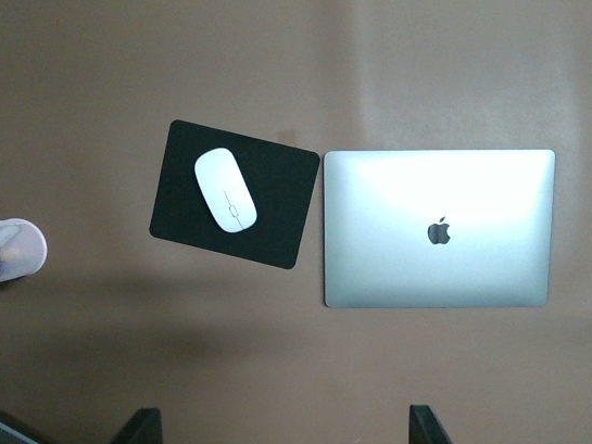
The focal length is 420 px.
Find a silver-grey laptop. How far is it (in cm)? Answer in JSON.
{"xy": [432, 229], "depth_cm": 56.1}
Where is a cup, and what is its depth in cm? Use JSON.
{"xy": [12, 252], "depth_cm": 53.6}
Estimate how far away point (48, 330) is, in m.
0.604
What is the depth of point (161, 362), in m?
0.604
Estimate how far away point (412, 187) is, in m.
0.555
